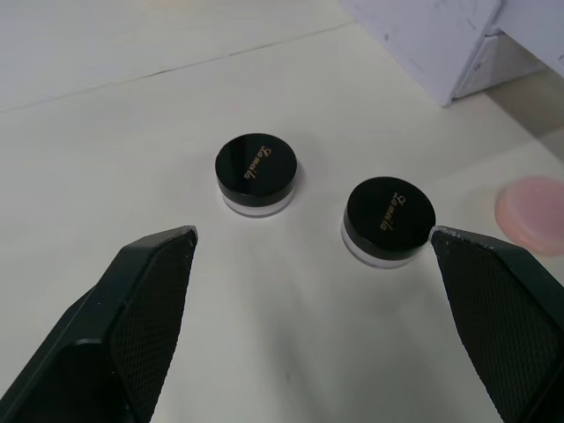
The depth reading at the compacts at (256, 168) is 21.7cm.
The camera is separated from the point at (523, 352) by 6.4cm.
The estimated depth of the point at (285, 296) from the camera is 19.5cm.
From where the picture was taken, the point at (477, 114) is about 27.9cm away.
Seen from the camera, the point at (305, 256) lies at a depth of 20.9cm.
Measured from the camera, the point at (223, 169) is 21.8cm away.
